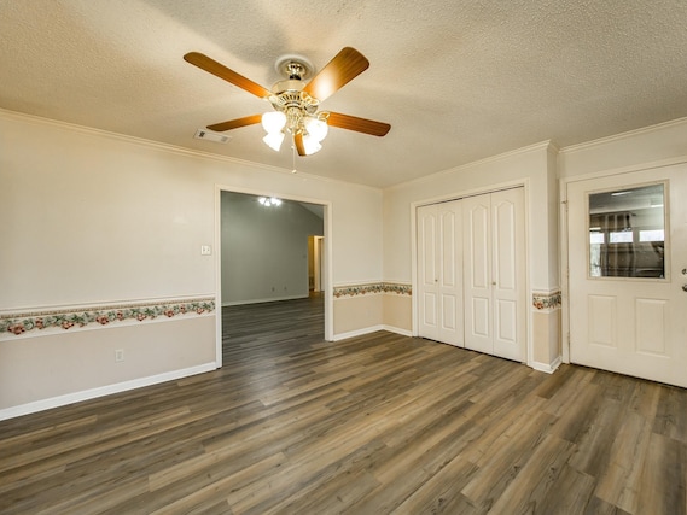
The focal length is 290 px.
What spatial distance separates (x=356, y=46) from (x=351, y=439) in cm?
248

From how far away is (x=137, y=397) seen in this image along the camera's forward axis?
2661 millimetres

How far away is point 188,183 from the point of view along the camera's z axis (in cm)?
320

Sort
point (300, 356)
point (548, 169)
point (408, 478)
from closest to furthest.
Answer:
point (408, 478), point (548, 169), point (300, 356)

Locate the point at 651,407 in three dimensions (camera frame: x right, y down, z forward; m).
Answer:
(2.49, 1.21, 2.32)

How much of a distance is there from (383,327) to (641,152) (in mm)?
3807

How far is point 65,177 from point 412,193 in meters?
4.04

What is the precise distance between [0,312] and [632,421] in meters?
4.95

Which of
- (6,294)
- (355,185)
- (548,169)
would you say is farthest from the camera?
(355,185)

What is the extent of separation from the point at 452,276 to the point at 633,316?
6.04 ft

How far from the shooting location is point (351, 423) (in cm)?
219

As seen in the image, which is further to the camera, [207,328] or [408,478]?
[207,328]

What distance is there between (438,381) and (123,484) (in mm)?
2516

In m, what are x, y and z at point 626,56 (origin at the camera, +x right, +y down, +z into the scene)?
(1.70, -1.21, 1.73)

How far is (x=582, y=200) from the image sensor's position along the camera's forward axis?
3.11 metres

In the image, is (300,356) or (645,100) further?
(300,356)

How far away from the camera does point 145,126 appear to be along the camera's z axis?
8.59ft

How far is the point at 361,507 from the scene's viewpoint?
1.46 metres

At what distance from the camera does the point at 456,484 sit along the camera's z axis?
5.27 ft

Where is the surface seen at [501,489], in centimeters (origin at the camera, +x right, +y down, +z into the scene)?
(86, 126, 157)

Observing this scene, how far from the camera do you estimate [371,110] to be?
2335 mm

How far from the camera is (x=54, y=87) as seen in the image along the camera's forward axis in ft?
6.70

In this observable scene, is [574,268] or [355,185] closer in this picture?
[574,268]
